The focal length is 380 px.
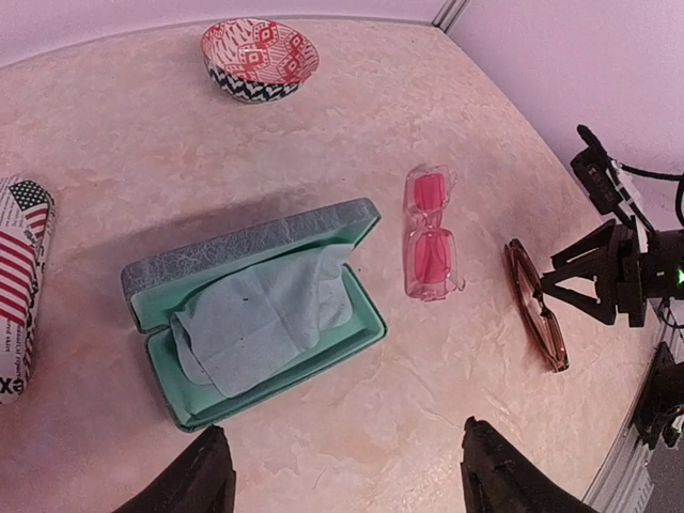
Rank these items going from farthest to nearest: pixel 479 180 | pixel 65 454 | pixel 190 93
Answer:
pixel 479 180
pixel 190 93
pixel 65 454

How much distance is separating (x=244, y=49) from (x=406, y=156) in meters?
0.216

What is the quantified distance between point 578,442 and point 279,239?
1.208 ft

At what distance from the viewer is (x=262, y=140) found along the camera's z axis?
339 mm

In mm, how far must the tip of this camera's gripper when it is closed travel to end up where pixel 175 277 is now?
117

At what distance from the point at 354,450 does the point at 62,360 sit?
209mm

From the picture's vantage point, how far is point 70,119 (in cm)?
27.1

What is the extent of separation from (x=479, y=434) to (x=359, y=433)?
0.605ft

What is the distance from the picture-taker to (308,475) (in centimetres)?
22.2

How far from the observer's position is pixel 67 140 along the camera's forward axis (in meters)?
0.261

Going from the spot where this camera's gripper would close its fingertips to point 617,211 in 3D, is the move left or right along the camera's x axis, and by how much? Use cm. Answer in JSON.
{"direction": "right", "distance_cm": 22.1}

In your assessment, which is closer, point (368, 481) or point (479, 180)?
point (368, 481)

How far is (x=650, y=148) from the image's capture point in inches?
18.75

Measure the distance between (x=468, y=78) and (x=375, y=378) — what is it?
53.5cm

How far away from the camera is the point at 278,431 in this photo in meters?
0.230

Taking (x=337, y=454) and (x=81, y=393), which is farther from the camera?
(x=337, y=454)

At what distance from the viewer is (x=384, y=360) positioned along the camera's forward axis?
0.926 ft

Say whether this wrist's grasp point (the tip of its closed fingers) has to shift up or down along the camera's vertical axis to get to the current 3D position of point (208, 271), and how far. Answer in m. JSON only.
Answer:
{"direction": "up", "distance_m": 0.043}

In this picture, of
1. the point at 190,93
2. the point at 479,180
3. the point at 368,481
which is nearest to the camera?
the point at 368,481

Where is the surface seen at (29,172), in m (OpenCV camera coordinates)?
(-0.264, -0.071, 0.235)

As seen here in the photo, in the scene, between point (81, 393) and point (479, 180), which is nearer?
point (81, 393)

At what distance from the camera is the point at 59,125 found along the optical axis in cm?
26.3

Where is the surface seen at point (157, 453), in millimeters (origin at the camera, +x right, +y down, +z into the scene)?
(-116, 123, 194)

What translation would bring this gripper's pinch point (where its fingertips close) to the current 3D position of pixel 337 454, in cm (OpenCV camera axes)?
(-0.5, 8.5, 14.1)

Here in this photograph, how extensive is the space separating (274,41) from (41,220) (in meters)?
0.296

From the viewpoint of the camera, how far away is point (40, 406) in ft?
0.571

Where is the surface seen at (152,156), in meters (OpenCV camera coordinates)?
(-0.163, -0.086, 0.288)
